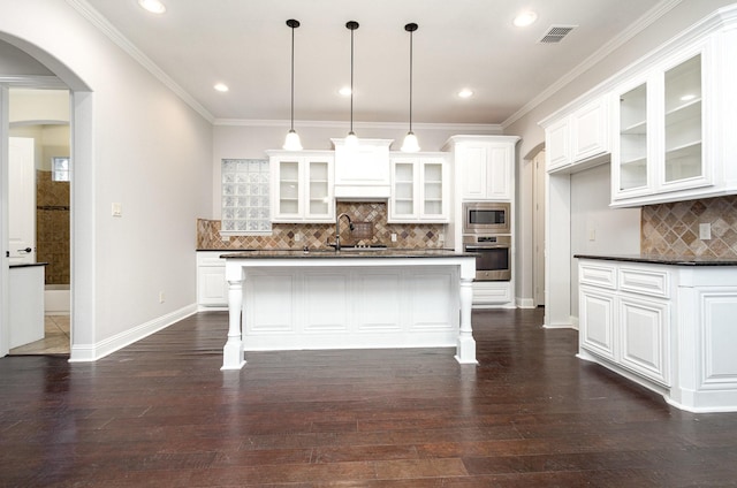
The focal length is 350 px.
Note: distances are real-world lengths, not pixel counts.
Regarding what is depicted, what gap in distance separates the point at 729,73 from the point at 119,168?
4.68 meters

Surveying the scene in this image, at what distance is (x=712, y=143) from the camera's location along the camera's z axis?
2186 millimetres

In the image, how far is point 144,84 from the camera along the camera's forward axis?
12.2 ft

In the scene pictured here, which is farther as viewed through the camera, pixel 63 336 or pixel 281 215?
pixel 281 215

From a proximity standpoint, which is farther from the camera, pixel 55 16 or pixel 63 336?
pixel 63 336

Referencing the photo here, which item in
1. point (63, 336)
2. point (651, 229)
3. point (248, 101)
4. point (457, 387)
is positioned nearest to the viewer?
point (457, 387)

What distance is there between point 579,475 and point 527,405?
641mm

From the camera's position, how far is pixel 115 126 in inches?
128

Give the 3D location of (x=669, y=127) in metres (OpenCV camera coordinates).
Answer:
(2.18, -0.85, 2.54)

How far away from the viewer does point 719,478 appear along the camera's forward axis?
1514mm

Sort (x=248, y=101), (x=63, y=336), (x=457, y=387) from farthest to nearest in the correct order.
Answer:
1. (x=248, y=101)
2. (x=63, y=336)
3. (x=457, y=387)

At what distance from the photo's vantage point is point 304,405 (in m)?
2.17

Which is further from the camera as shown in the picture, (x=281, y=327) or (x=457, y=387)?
(x=281, y=327)

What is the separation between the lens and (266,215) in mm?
5750

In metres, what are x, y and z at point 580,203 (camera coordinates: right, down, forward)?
(2.39, -0.46, 3.94)

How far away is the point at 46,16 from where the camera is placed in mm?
2486

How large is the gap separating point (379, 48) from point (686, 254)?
321 centimetres

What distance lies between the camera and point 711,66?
2.17 m

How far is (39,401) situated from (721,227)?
4.71 m

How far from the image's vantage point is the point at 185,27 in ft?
10.3

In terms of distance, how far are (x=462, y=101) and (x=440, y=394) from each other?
157 inches

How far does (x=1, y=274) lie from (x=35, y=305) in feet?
1.84

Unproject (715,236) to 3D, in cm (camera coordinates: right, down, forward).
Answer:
(248, -5, 250)
